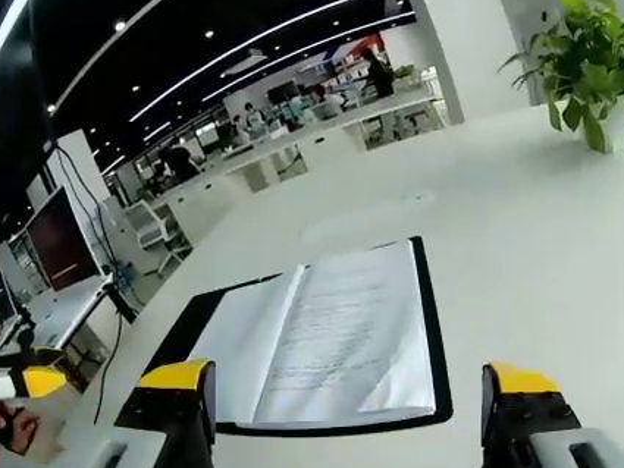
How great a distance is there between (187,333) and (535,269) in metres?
0.56

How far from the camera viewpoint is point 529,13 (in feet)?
6.46

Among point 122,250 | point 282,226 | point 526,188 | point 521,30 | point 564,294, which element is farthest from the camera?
point 122,250

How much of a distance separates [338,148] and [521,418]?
2.54 meters

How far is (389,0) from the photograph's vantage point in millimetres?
4861

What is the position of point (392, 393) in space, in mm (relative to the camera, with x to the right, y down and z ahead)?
(69, 142, 241)

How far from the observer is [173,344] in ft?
1.65

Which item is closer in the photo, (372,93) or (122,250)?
(122,250)

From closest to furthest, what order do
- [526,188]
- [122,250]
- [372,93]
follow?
[526,188], [122,250], [372,93]

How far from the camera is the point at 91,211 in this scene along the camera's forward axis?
3542 mm

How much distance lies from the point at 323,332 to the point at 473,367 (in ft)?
0.60

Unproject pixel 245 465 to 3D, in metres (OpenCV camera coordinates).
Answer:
(-0.072, 0.230, 0.241)

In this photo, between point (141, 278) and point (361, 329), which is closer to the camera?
point (361, 329)

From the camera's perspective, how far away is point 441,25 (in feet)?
6.79

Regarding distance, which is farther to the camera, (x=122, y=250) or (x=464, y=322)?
(x=122, y=250)

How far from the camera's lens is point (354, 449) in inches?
8.70

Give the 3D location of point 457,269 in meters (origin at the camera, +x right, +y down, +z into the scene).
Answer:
(0.188, 0.046, 0.370)

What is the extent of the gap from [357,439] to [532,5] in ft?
11.97

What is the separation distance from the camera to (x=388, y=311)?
1.150 ft

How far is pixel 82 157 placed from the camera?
3.64 m

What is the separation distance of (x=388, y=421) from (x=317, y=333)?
0.501ft

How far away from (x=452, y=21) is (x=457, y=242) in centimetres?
265.3

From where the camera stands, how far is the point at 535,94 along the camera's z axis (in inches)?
97.98
